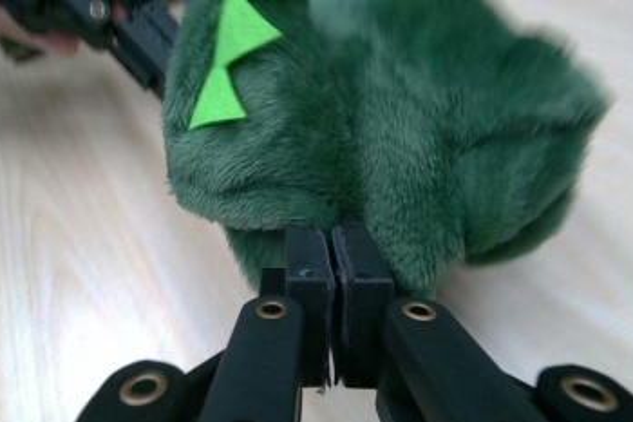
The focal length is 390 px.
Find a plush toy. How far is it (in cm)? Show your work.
Position in the image: (378, 111)
Edges: (167, 148), (583, 148)
Apparent size = 583 - 167 = 416 px
Actual size ≈ 10.6 cm
Depth = focal length · actual size / apparent size = 390 · 10.6 / 416 = 9.9 cm
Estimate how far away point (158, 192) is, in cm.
19.6
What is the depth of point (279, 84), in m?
0.092
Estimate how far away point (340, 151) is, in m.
0.095
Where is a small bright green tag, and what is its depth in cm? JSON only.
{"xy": [248, 31], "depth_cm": 9.3}
